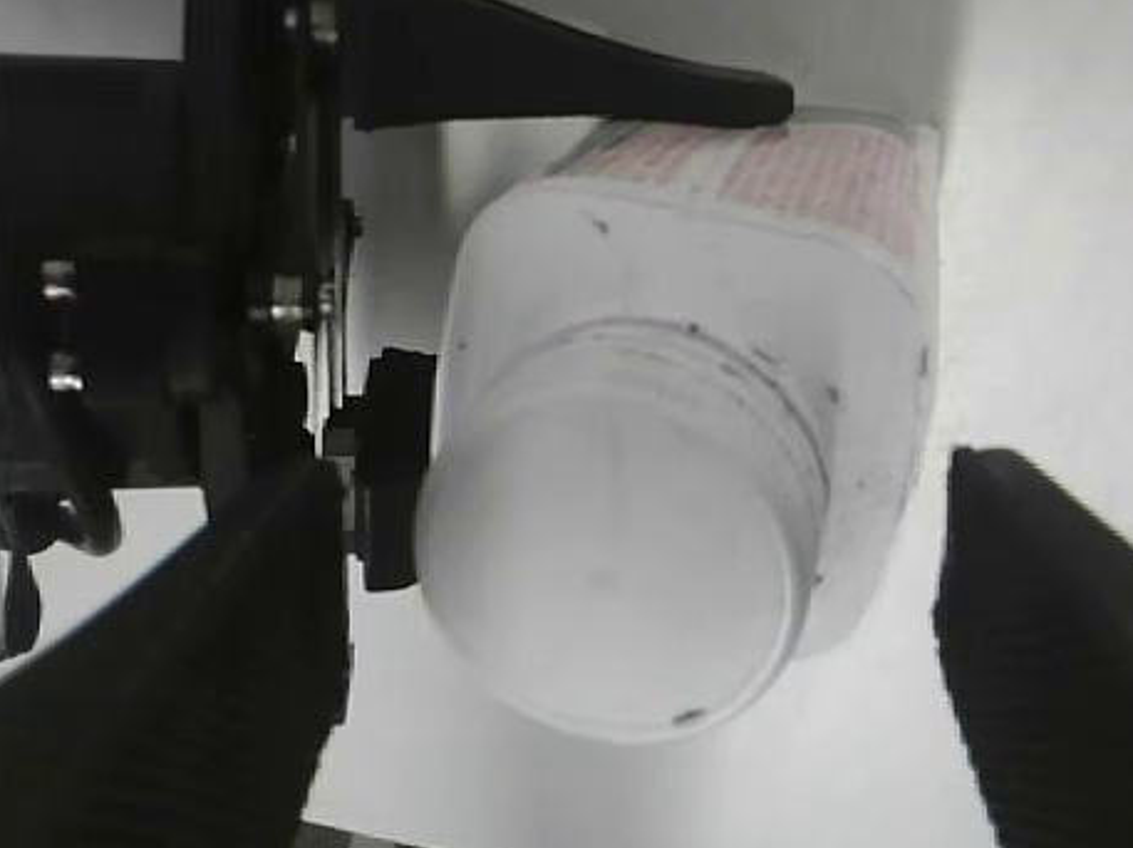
[INFO] breadth of the cap: 3 cm
[INFO] sensor-to-cap distance: 11 cm
